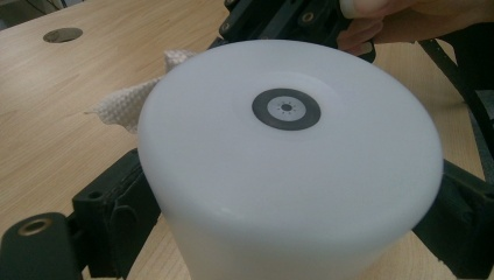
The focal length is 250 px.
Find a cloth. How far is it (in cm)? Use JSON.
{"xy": [125, 105], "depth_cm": 13.1}
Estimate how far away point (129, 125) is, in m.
0.139
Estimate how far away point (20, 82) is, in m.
0.276
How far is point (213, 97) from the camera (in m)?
0.064
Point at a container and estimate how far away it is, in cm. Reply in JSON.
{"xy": [280, 175], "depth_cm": 4.9}
